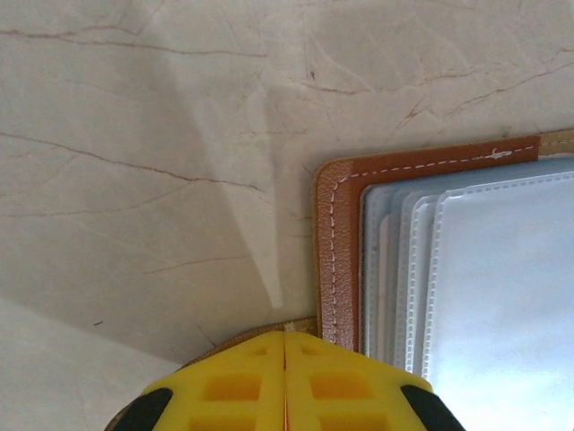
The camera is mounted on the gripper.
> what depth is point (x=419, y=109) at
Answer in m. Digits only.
0.079
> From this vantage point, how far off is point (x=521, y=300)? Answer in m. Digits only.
0.099
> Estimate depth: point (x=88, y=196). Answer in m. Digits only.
0.071
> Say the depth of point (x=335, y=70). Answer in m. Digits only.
0.073
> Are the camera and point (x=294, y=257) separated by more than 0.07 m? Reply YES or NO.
YES
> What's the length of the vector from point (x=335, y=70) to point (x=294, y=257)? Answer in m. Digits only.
0.043
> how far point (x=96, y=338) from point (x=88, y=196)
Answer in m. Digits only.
0.035
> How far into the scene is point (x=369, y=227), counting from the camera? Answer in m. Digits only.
0.084
